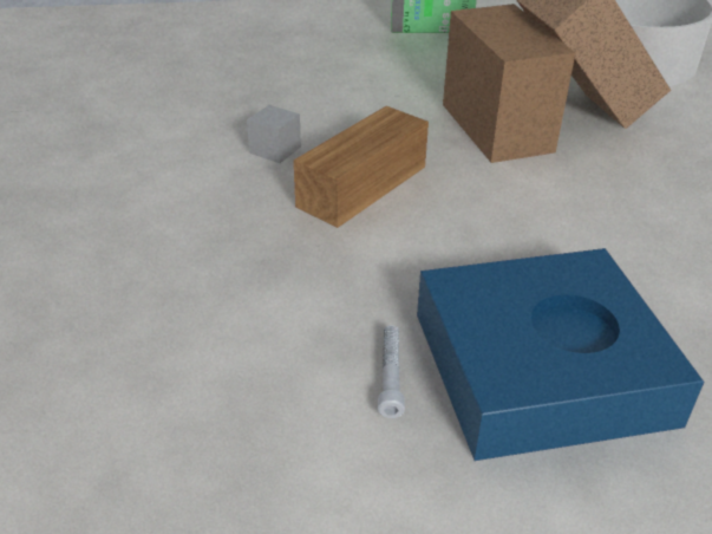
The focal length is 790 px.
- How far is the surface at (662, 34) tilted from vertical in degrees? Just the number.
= 1
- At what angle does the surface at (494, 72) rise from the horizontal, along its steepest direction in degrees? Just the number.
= 90
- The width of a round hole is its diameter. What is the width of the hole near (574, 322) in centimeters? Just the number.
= 4.1
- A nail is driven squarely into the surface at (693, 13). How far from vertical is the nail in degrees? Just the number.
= 90
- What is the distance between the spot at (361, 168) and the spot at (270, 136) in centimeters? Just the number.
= 8.8
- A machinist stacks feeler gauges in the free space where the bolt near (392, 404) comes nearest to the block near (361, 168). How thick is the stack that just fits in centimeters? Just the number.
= 10.1
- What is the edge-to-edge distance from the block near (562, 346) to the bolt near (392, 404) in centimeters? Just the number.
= 1.4
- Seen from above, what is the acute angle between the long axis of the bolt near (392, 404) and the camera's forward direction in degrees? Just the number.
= 1
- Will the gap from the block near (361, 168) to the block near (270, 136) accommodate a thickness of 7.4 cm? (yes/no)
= no
